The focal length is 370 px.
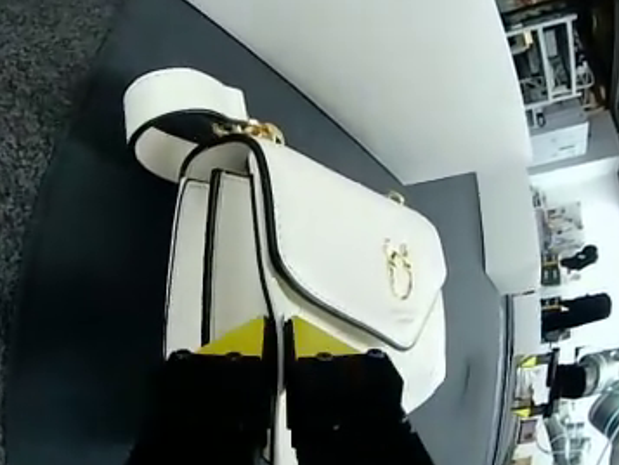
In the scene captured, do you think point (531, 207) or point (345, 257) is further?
point (531, 207)

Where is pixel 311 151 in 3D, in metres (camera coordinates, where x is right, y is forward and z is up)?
(0.002, 0.256, 0.057)

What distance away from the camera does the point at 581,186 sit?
4165 mm

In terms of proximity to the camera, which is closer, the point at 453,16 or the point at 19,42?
the point at 19,42

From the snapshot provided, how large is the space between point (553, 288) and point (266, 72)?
497.7 cm

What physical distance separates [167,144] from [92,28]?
0.224ft

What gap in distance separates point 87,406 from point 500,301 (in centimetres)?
126.3

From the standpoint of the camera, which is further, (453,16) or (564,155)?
(564,155)

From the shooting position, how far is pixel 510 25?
2.234 metres

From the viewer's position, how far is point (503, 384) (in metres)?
1.183

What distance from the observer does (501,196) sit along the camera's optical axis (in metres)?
0.860

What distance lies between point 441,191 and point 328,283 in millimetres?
474

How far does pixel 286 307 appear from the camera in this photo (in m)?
0.121

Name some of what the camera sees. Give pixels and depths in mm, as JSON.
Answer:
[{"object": "white bag", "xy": [333, 250], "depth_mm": 144}]

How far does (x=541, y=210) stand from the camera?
4.532m

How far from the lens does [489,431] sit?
2.974ft

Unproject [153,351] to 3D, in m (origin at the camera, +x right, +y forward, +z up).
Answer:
(-0.064, 0.139, -0.052)

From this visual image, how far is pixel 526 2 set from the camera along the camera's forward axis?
81.78 inches
